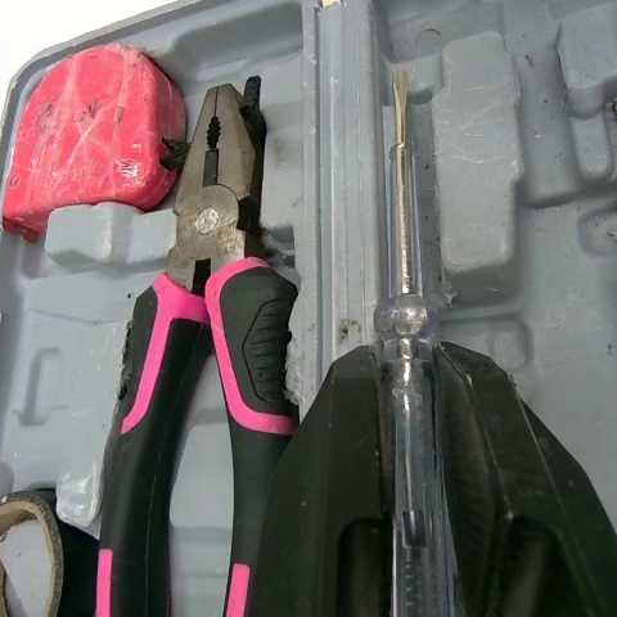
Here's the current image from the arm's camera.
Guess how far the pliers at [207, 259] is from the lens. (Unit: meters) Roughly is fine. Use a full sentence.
The pliers at [207, 259] appears at a camera distance of 0.13 m.
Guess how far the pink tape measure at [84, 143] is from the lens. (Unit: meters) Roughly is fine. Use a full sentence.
The pink tape measure at [84, 143] appears at a camera distance of 0.16 m.
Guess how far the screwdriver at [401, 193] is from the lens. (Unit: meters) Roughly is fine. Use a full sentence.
The screwdriver at [401, 193] appears at a camera distance of 0.12 m.
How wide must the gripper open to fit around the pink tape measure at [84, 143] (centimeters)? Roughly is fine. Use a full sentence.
For the pink tape measure at [84, 143], the width is 6 cm.
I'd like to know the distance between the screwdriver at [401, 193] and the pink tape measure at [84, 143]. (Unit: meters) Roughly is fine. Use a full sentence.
The direct distance between the screwdriver at [401, 193] and the pink tape measure at [84, 143] works out to 0.11 m.
